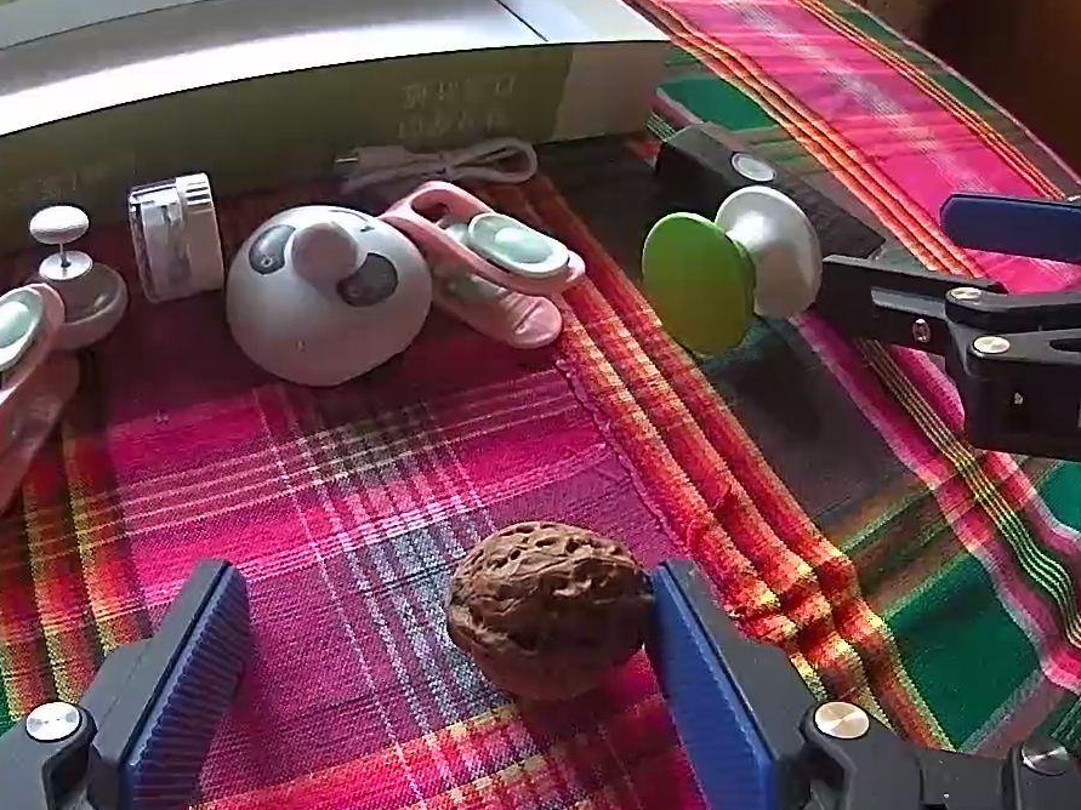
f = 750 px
Query: Sliding the pin away from the wrinkled walnut? Push it right or left, as the camera sees it?
Result: left
Query: Cropping steadily from the left border, which object starts losing pixels first: the wrinkled walnut or the white dome-shaped gadget?
Result: the white dome-shaped gadget
Query: To shove the white dome-shaped gadget toward the middle of the image, which side of it do you press on, right or left?
Result: left
Query: Would turning the camera left swing it toward or away from the pin?
Result: toward
